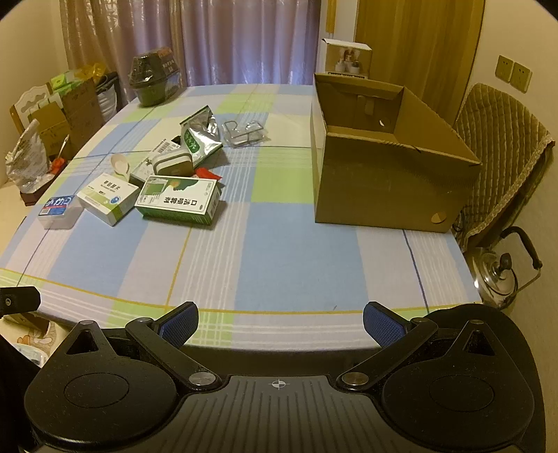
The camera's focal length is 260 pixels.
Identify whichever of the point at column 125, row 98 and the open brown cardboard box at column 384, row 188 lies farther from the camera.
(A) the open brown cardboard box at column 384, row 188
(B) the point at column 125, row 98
B
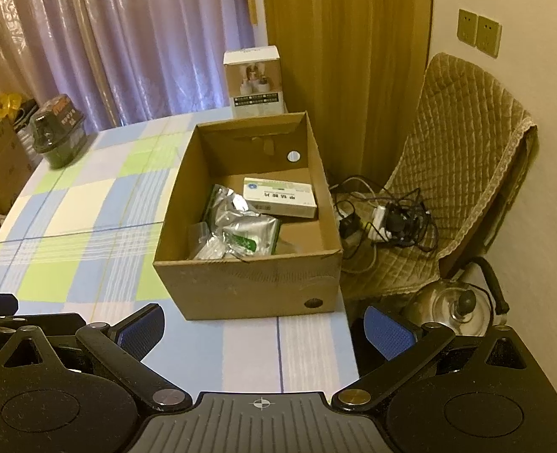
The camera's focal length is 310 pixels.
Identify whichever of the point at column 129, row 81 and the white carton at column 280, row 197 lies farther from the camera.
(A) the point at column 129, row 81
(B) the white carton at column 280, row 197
A
